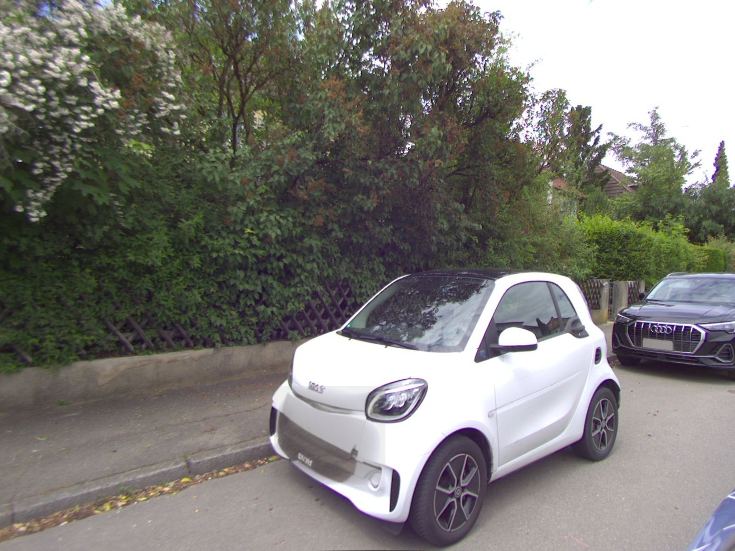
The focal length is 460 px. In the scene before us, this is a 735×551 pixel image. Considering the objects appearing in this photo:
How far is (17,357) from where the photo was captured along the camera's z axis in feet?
14.4

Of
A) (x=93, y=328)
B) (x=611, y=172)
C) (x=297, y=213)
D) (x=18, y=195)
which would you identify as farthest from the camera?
(x=611, y=172)

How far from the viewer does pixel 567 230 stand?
11.4m

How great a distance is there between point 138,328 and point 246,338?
4.01ft

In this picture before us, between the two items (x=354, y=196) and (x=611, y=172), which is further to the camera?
(x=611, y=172)

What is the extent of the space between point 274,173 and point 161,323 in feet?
7.00

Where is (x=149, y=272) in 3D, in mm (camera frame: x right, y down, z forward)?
(-2365, -27, 4997)

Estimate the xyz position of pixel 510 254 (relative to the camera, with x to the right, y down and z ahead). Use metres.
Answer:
(2.96, -0.43, 9.42)

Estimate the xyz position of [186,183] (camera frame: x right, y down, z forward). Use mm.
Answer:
(-2309, -1133, 5851)

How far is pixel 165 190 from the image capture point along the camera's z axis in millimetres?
5289

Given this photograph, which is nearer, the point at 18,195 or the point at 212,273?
the point at 18,195

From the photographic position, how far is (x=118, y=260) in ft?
15.4

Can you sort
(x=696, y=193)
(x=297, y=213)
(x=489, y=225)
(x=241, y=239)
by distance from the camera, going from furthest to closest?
(x=696, y=193) > (x=489, y=225) > (x=297, y=213) > (x=241, y=239)

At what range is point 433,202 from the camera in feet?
27.2

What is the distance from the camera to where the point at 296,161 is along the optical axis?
5717 millimetres

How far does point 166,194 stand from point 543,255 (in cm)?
826

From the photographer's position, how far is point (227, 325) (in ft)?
18.1

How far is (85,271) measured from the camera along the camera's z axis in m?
4.75

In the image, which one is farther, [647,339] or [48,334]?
[647,339]

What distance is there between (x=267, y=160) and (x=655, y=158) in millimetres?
28983

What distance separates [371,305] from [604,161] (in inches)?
1733

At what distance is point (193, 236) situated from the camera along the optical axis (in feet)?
17.3

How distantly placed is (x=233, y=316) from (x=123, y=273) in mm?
1337
